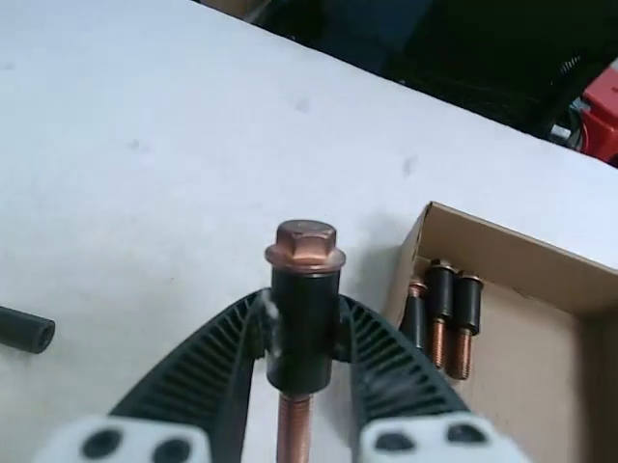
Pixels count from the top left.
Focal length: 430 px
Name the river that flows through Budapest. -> The Danube flows through Budapest.
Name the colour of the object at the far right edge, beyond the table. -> Red
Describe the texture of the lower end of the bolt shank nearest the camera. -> It has ridged screw threads.
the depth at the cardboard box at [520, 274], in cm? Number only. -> 29.8
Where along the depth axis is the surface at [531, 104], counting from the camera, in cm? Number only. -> 63.4
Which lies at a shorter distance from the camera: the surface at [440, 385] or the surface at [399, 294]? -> surface at [440, 385]
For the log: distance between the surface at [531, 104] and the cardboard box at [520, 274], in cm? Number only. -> 43.3
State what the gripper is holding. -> A copper-coloured bolt with a black sleeve
